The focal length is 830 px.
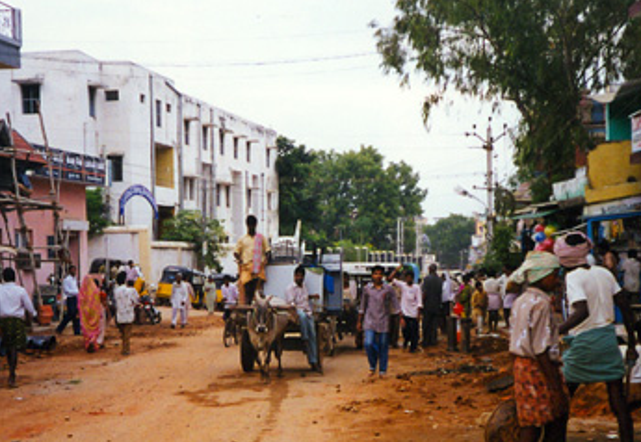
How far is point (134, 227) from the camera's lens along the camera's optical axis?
4183 centimetres

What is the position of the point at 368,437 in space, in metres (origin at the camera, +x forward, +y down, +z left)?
(9.06, 2.41, -0.54)

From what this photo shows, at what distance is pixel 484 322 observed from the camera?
25147 mm

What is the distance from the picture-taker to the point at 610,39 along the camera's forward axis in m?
25.3

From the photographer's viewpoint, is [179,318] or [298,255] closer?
[298,255]

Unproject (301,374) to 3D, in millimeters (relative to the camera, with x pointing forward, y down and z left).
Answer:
(15230, 2860, 347)

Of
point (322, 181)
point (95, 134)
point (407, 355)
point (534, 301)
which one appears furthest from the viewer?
point (322, 181)

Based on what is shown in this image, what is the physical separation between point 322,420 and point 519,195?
3468 centimetres

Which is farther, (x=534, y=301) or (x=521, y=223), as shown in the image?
(x=521, y=223)

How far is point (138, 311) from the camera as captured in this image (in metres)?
28.4

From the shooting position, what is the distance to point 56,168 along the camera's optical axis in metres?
32.6

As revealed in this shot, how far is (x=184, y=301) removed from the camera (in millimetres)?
27420

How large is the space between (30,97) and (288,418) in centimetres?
3550

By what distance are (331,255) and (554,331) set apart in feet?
47.2

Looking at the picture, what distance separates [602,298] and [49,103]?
3897cm

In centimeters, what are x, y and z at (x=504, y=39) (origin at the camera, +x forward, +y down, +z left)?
(2535, -541, -551)

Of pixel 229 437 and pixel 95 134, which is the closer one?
pixel 229 437

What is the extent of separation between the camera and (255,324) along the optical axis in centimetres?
1399

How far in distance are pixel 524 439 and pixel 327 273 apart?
1334 cm

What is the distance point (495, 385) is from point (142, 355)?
9325mm

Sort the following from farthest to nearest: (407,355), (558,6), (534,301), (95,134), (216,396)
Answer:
(95,134) → (558,6) → (407,355) → (216,396) → (534,301)

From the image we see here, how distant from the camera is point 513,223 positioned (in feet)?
134

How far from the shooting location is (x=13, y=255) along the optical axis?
2346 cm
